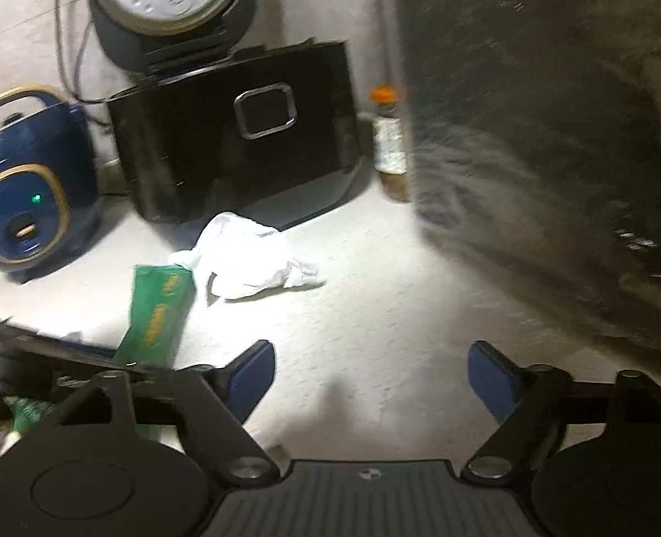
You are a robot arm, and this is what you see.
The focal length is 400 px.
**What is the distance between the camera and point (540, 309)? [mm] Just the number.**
235

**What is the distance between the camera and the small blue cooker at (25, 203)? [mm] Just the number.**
361

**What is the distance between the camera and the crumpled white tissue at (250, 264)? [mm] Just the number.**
293

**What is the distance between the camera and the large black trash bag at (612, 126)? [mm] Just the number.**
139

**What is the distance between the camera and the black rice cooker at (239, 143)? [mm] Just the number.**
335

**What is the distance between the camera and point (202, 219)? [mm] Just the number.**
363

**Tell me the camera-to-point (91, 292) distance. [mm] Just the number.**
376

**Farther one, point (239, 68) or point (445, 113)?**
point (239, 68)

